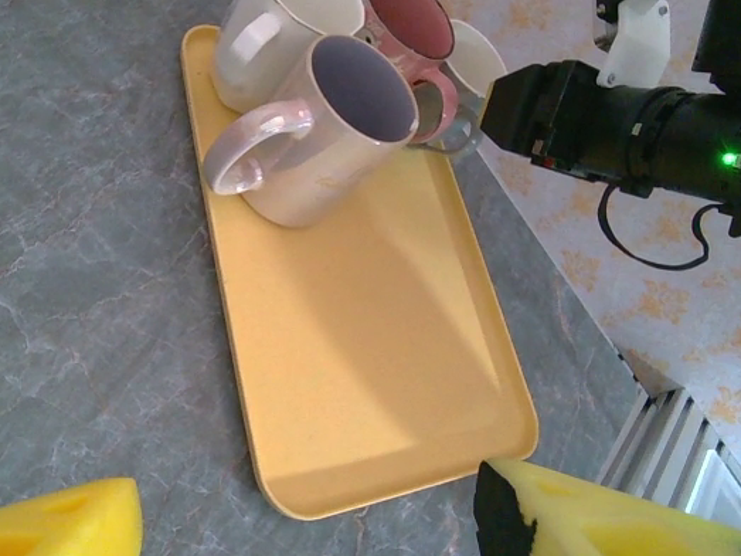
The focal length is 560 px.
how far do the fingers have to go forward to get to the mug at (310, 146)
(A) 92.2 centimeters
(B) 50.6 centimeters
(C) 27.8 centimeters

(C) 27.8 centimeters

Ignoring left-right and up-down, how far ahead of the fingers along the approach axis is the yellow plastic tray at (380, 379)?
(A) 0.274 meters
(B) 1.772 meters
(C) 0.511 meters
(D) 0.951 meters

(A) 0.274 meters

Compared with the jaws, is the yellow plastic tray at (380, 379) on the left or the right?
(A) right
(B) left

(A) right

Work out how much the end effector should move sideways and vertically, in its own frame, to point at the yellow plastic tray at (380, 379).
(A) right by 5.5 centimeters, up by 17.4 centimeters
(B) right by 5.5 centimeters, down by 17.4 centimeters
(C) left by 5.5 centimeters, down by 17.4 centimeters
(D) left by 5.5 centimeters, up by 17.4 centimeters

(B) right by 5.5 centimeters, down by 17.4 centimeters

